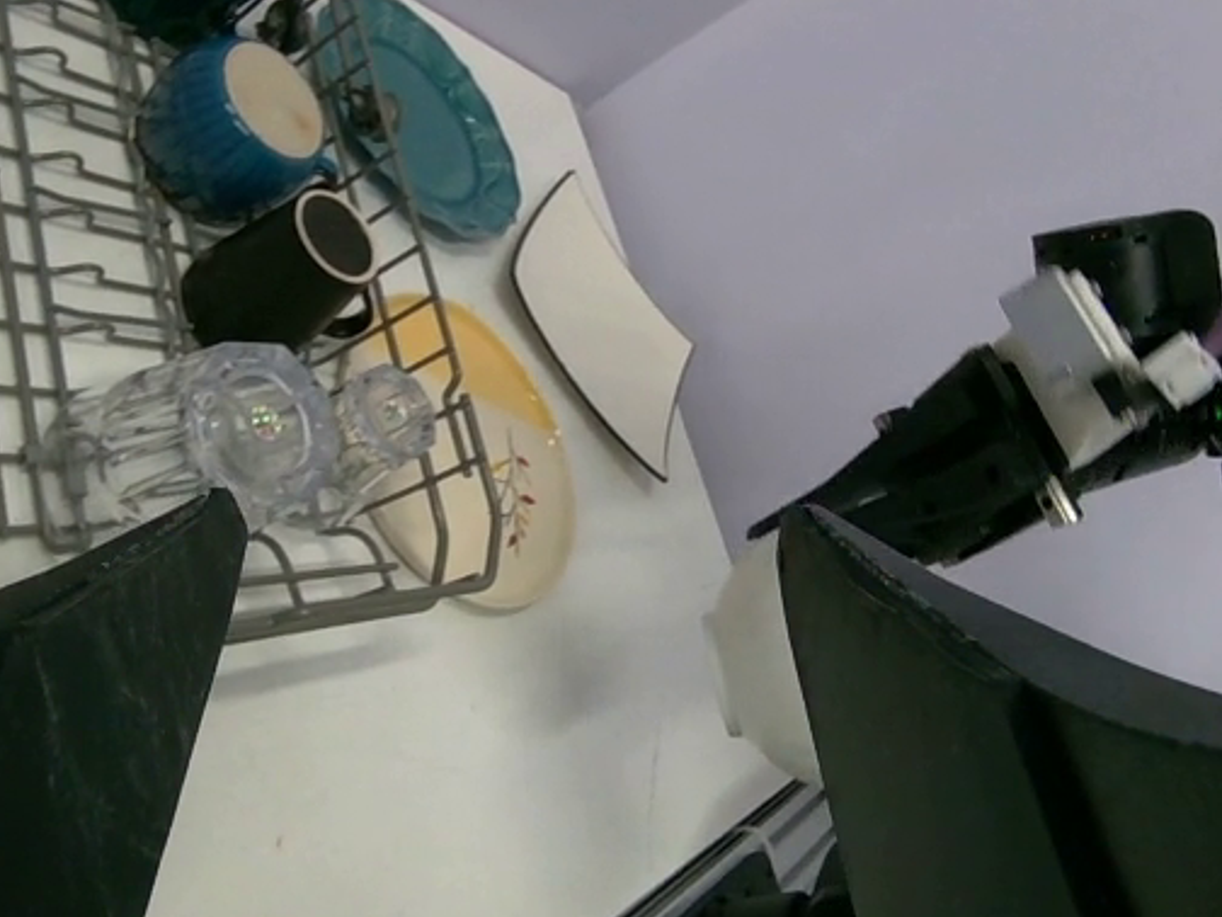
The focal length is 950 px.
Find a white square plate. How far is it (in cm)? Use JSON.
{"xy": [597, 316], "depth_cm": 81.7}
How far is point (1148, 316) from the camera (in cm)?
40.6
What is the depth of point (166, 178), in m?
0.470
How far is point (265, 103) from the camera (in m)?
0.463
